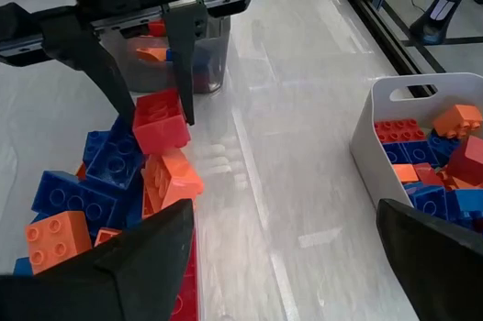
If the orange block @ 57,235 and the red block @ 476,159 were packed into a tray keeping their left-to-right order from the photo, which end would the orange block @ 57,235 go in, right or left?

Left

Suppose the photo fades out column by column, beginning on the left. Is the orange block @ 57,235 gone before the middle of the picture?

Yes

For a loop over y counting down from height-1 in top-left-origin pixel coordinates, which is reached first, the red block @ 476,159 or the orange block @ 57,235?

The orange block

